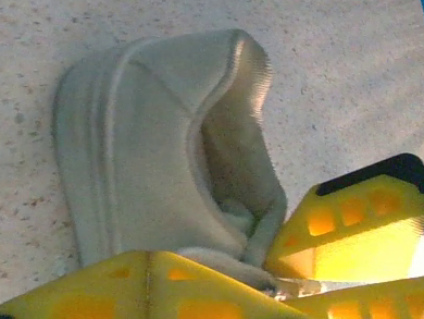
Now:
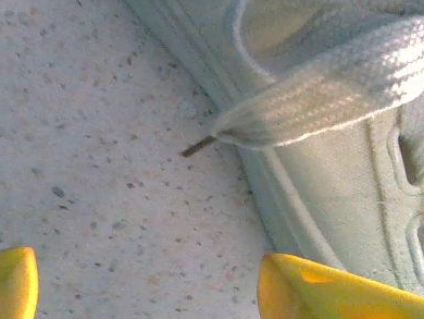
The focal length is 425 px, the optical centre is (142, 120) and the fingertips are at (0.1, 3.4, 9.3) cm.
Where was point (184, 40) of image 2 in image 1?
[100, 214]
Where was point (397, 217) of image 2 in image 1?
out of view
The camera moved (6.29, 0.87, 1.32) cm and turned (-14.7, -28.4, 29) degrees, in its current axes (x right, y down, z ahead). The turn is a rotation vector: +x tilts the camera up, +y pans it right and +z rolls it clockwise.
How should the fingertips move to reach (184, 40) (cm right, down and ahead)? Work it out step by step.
Same point in image 1: (100, 214)
Lens distortion: small
With the camera's turn undone = (100, 214) rotated by (14.7, 28.4, -29) degrees = (338, 62)
Shift in x = 338 - 184 = 154 px
Pixels from centre = 338 - 142 = 196 px
Depth = (focal length · move right - pixels from centre · move ahead) / shift = (425 · 6.29 - 196 · 1.32) / 154 = (2673.25 - 258.72) / 154 = 2414.53 / 154 = 15.7 cm
Right of the camera = (x - centre x) · depth / focal length = (184 - 142) · 15.7 / 425 = 1.6 cm
Down from the camera = (y - centre y) · depth / focal length = (40 - 120) · 15.7 / 425 = -3.0 cm
From the fingertips = (right, down, depth) - fingertips = (1.6, -3.0, 15.7) - (0.1, 3.4, 9.3) = (1.5, -6.4, 6.4) cm
Between the fingers? no
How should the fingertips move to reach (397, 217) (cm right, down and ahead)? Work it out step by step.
Same point in image 1: out of view, so can't triangulate
Estimated depth ≈ 12.9 cm
Right of the camera = (x - centre x) · depth / focal length = (397 - 142) · 12.9 / 425 = 7.7 cm
Down from the camera = (y - centre y) · depth / focal length = (217 - 120) · 12.9 / 425 = 2.9 cm
From the fingertips = (right, down, depth) - fingertips = (7.7, 2.9, 12.9) - (0.1, 3.4, 9.3) = (7.6, -0.5, 3.6) cm
Between the fingers? no
